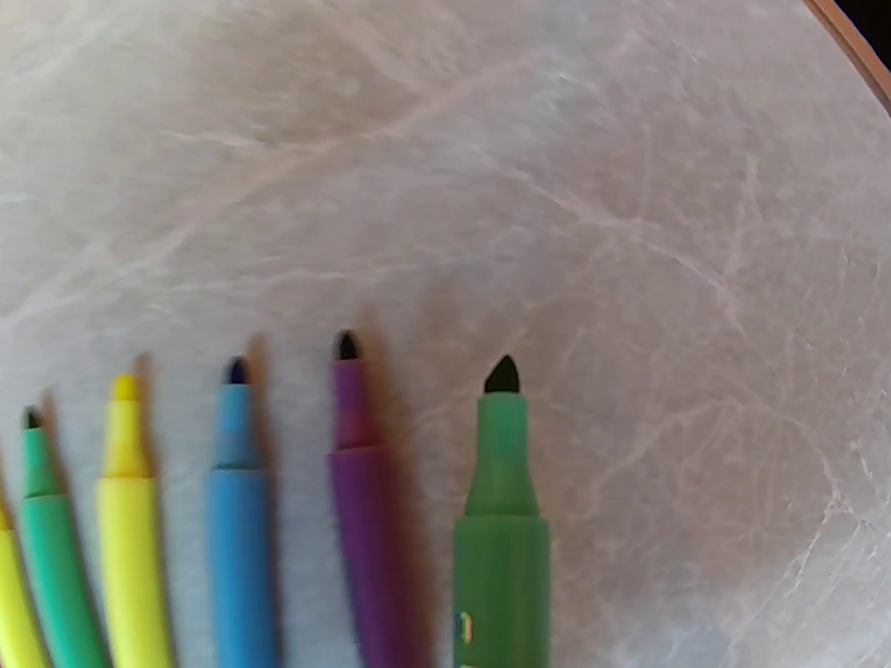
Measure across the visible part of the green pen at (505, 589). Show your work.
Real span ≈ 1.4 cm
Endpoints: (453, 589), (550, 589)
Span in pixels = 550 − 453 = 97 px
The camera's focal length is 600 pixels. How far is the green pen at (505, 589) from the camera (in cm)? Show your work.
Depth = focal length × real span / span in pixels = 600 × 1.4 / 97 = 8.7 cm
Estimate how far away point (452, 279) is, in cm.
14.0
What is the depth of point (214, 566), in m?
0.121
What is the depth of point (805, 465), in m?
0.134
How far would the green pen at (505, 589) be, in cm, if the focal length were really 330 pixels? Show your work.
Depth = focal length × real span / span in pixels = 330 × 1.4 / 97 = 4.8 cm
